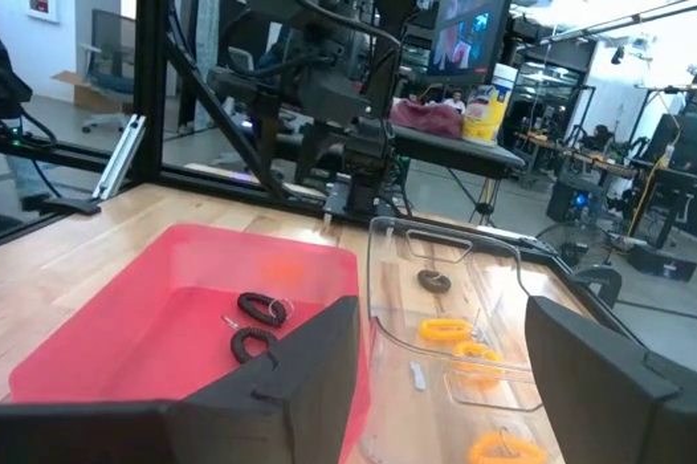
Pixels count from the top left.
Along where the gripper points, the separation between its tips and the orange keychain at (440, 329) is 13.0 inches.
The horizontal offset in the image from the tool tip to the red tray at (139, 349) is 9.1 inches to the left.
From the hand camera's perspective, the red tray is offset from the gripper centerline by 5.9 inches down.
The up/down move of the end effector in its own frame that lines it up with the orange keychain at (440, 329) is 8.4 inches down.
